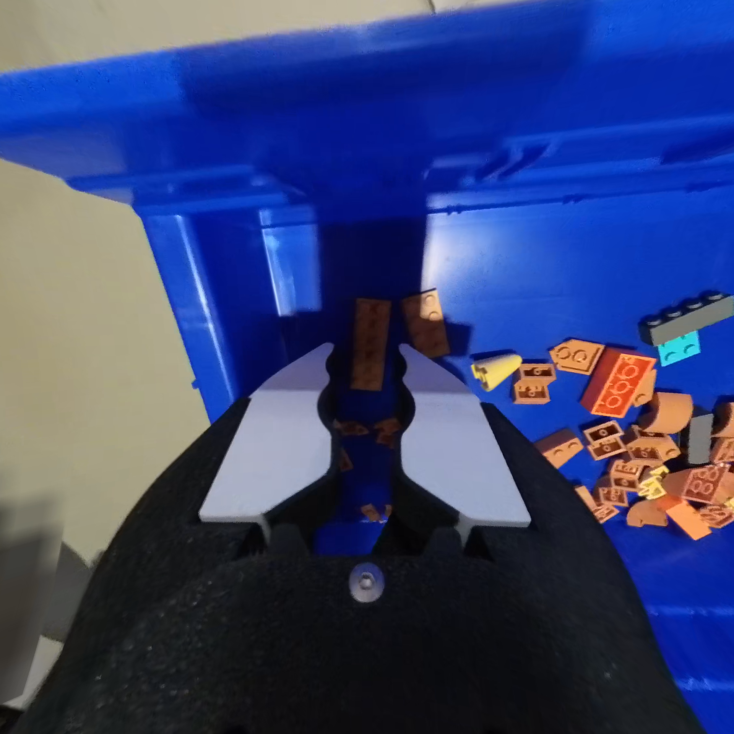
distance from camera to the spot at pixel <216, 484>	2.7 inches
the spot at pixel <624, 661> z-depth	1.8 inches
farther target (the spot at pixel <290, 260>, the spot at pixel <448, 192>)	the spot at pixel <290, 260>
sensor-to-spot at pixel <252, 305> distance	5.0 inches
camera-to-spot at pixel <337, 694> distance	1.5 inches
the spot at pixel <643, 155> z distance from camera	2.8 inches
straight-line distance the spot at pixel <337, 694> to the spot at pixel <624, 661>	1.7 inches
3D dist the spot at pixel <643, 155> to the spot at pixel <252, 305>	5.0 inches
